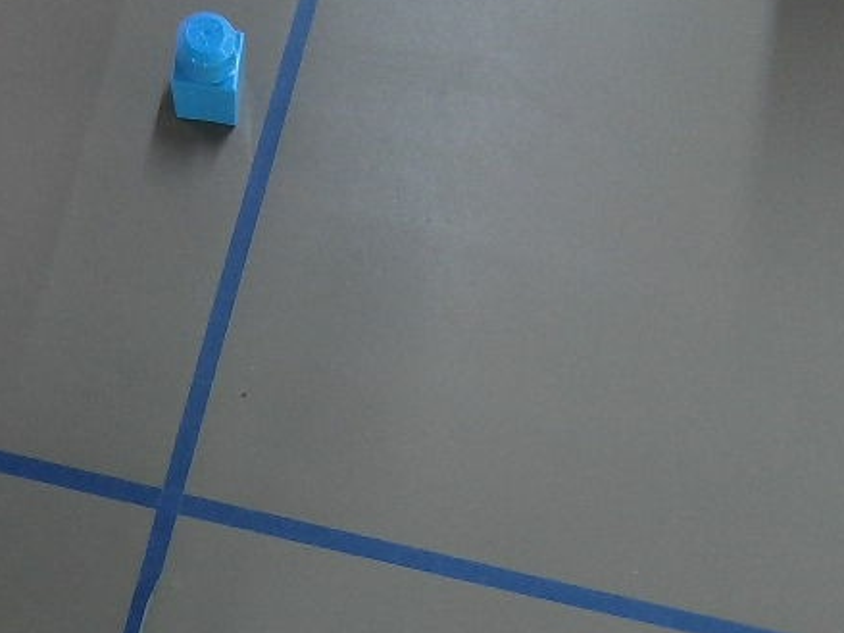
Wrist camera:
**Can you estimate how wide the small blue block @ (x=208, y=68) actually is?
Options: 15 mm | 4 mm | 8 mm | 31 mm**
31 mm

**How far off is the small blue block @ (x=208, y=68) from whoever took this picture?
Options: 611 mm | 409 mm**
409 mm

